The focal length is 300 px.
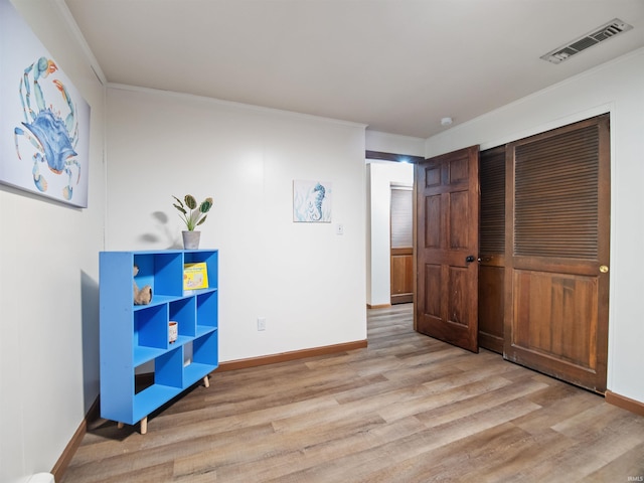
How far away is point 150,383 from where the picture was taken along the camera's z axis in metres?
2.42

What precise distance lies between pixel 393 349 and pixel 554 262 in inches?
67.1

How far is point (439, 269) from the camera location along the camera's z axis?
11.5 feet

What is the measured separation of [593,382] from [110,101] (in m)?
4.31

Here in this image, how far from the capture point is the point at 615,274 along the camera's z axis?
2129mm

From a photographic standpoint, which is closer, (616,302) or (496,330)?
(616,302)

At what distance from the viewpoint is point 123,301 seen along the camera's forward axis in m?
1.75

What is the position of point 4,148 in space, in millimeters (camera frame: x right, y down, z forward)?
(-1090, -320, 1030)

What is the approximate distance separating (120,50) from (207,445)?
252 centimetres

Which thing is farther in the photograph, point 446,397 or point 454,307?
point 454,307

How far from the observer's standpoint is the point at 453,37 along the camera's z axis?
184 cm

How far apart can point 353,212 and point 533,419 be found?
7.30 ft

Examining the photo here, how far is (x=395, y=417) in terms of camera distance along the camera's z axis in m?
2.00

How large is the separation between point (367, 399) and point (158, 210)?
2233mm

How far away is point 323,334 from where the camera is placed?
312 cm

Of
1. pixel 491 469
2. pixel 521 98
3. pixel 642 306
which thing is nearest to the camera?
pixel 491 469

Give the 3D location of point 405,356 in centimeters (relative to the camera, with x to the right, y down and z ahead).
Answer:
(84, 117, 305)

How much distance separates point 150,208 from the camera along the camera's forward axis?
2471 millimetres

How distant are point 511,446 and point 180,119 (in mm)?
3294

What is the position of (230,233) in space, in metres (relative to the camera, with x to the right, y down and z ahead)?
(-0.83, -0.07, 2.72)

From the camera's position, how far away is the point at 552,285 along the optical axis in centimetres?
253

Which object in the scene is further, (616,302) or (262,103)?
(262,103)

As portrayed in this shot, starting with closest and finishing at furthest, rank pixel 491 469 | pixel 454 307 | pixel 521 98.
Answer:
pixel 491 469
pixel 521 98
pixel 454 307
